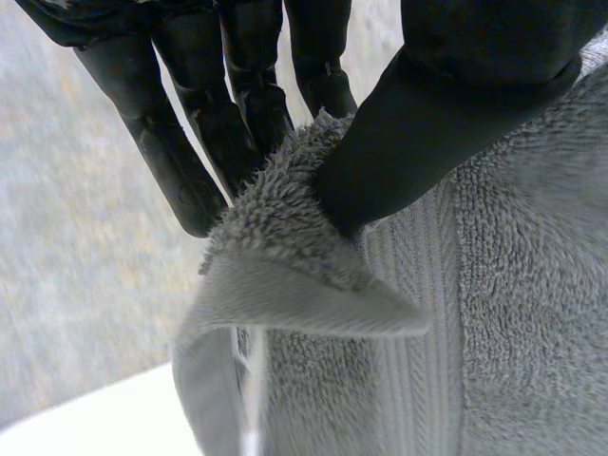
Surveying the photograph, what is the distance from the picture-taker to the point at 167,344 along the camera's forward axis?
1.919 feet

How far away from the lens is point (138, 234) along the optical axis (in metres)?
0.559

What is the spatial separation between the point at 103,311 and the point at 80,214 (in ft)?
0.483

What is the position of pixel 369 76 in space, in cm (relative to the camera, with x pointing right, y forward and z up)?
(11.2, 64.9, 27.0)

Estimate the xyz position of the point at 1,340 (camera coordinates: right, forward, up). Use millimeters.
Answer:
(-426, 520, -154)

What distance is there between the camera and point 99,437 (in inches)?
17.97

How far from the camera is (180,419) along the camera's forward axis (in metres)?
0.452

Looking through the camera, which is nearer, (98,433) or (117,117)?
(98,433)

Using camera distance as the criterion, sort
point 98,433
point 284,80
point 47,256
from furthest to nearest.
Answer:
point 284,80 > point 47,256 > point 98,433

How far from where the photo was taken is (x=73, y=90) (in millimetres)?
520

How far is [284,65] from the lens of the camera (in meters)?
0.604

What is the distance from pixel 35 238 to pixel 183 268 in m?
0.206

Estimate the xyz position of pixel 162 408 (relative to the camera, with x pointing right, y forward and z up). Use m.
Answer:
(-0.184, 0.480, -0.231)

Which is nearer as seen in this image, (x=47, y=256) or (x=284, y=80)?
(x=47, y=256)

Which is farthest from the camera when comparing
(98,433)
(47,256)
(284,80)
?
(284,80)

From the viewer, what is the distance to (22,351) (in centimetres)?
52.8

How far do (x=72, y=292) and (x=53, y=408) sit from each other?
0.175m

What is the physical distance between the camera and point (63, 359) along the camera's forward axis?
543 millimetres

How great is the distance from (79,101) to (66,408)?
17.42 inches

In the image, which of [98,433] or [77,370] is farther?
[77,370]

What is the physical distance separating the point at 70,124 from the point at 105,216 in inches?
5.34

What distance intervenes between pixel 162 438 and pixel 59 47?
0.532 meters

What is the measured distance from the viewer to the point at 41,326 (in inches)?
20.94
